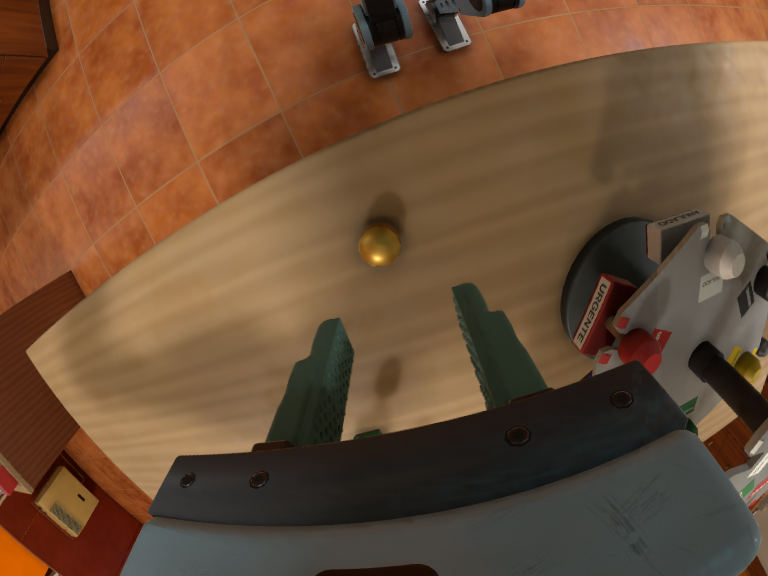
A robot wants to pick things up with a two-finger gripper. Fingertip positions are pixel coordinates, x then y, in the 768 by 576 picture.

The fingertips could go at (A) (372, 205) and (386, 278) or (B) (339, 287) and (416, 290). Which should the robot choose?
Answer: A

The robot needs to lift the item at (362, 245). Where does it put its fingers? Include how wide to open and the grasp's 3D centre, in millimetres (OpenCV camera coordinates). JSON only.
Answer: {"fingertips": [[345, 240], [414, 245]], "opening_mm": 50, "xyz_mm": [-3, -32, 248]}

